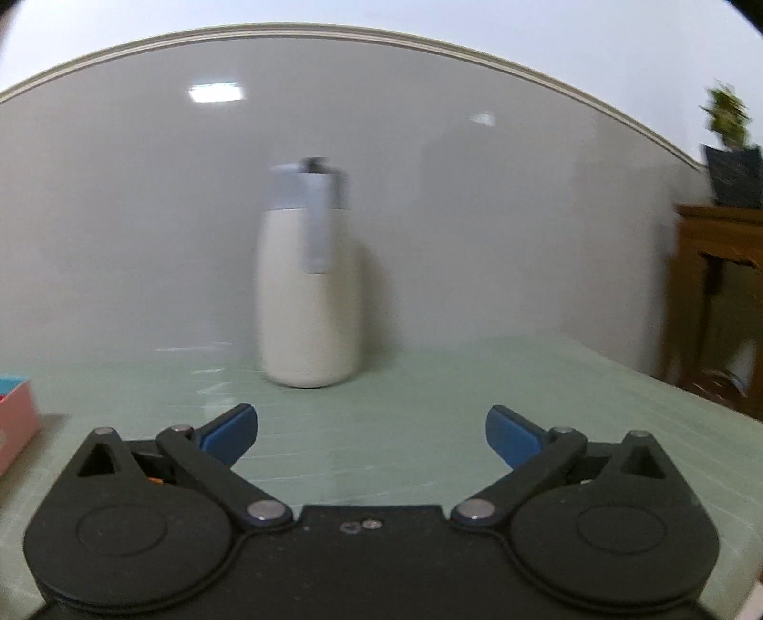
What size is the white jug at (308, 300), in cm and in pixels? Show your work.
Real span: about 26.0 cm
Edge pixels: (302, 161), (312, 387)
Span in pixels = sqrt((312 - 302)^2 + (387 - 161)^2) = 226 px
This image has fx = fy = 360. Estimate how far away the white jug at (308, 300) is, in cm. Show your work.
Depth = focal length * real span / span in pixels = 360 * 26.0 / 226 = 41.4 cm
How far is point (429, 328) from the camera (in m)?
0.579
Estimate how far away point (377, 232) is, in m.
0.527
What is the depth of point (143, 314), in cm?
46.3
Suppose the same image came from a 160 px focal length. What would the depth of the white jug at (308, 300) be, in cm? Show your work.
Depth = focal length * real span / span in pixels = 160 * 26.0 / 226 = 18.4 cm
